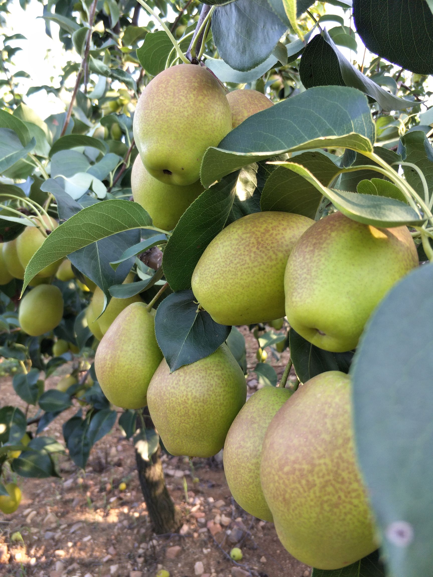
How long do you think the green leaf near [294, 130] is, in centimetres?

9.9 cm

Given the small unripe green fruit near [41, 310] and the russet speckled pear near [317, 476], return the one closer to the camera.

the russet speckled pear

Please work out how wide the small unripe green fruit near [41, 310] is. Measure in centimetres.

6.3 cm

